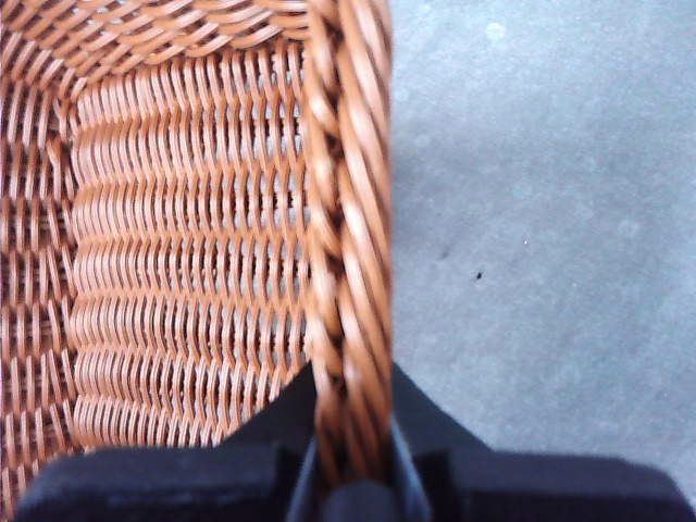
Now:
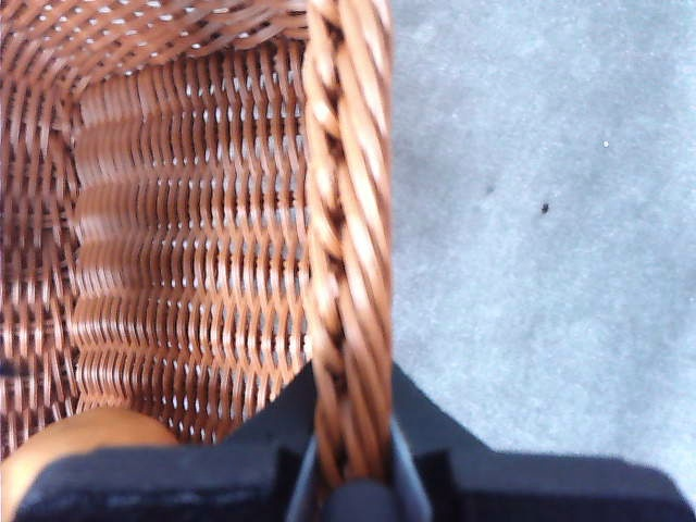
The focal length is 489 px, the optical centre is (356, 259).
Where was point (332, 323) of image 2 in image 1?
moved
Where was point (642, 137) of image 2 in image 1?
[549, 242]
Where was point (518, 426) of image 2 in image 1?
hidden
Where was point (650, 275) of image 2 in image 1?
[539, 333]
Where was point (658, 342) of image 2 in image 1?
[537, 378]
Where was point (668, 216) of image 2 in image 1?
[557, 296]
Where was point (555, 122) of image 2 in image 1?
[496, 220]
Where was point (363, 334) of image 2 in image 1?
moved
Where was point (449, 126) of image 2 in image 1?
[426, 206]
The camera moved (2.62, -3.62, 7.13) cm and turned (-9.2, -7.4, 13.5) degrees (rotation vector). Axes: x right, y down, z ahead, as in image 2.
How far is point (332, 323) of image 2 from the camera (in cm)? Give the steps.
Same point in image 1: it moved, so can't triangulate
Estimated depth: about 8.7 cm
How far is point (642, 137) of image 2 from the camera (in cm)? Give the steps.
Same point in image 1: (549, 242)
Lens distortion: small
Corrected for the turn = (549, 242) rotated by (9.2, 7.4, -13.5) degrees = (612, 102)
Parallax in y = 102 - 137 = -35 px
Pixels from centre = 102 - 259 = -157 px
Depth = (focal length * move down - pixels from centre * move ahead) / parallax = (489 * (-3.62) - (-157) * 7.13) / (-35) = (-1770.18 - (-1119.41)) / (-35) = -650.77 / (-35) = 18.6 cm
